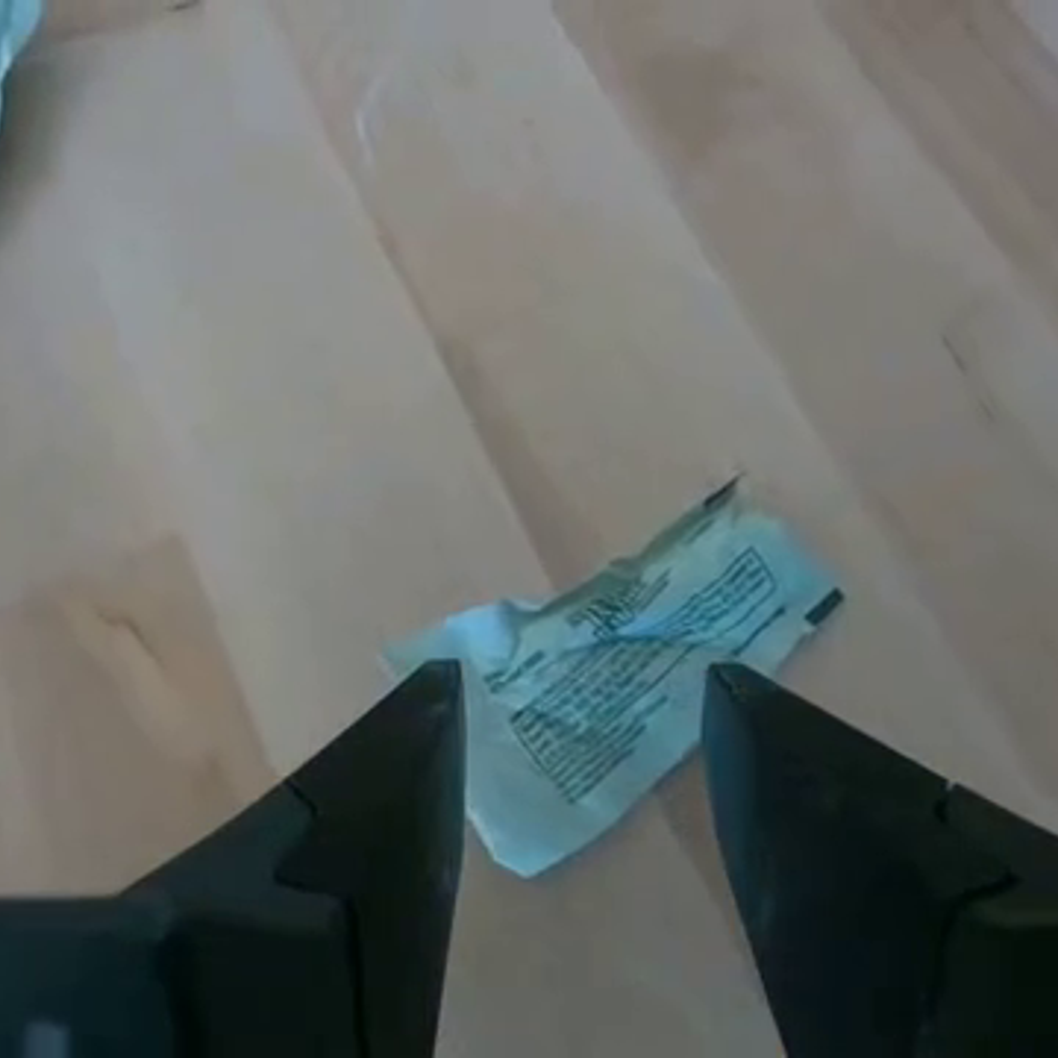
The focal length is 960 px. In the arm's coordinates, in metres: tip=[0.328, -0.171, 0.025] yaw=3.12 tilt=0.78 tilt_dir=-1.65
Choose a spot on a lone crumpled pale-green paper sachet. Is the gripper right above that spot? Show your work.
Lone crumpled pale-green paper sachet: pixel (618, 662)
Spot straight below the gripper: (575, 731)
Error right in the image ≈ 0.006 m
Error up in the image ≈ 0.009 m
Image right, in the arm's axes = (cos(yaw), sin(yaw)) = (cos(3.12), sin(3.12)) = (-1.000, 0.022)
Image up, in the arm's axes = (-sin(yaw), cos(yaw)) = (-0.022, -1.000)
Move = error right × image right + error up × image up = 0.006 × (-1.000, 0.022) + 0.009 × (-0.022, -1.000) = (-0.006, -0.009) m
Goal = tip + move = (0.328, -0.171) + (-0.006, -0.009) = (0.322, -0.180) m
Length of the move = √((-0.006)² + (-0.009)²) = 0.011 m
Lined up (within 0.02 m)? 0.011 < 0.02, so yes
